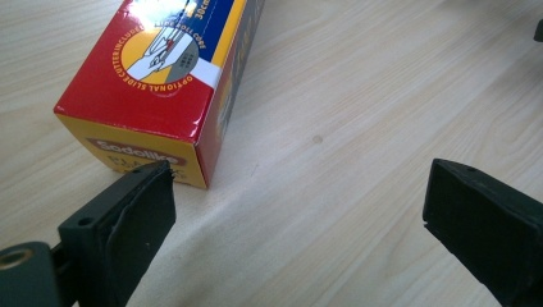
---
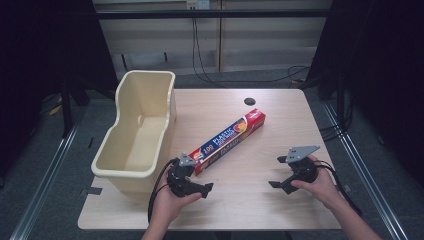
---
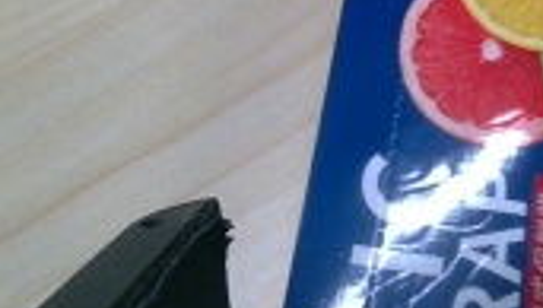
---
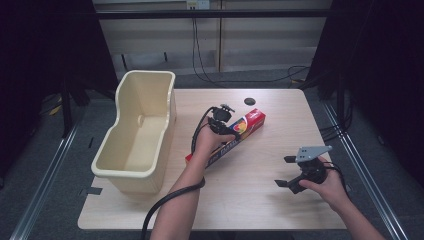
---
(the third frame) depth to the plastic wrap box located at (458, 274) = 3.8 in.
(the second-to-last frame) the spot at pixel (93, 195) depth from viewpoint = 6.4 in.
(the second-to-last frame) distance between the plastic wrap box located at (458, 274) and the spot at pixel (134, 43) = 4.2 in.
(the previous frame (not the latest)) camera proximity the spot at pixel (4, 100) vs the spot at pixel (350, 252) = The spot at pixel (350, 252).
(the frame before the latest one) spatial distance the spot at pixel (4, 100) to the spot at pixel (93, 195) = 1.2 in.
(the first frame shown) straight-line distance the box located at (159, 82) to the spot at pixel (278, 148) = 3.0 in.
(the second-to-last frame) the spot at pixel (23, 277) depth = 6.1 in.
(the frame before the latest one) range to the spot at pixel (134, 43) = 6.9 in.
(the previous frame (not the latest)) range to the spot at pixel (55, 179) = 6.5 in.
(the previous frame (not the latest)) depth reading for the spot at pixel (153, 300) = 3.1 in.
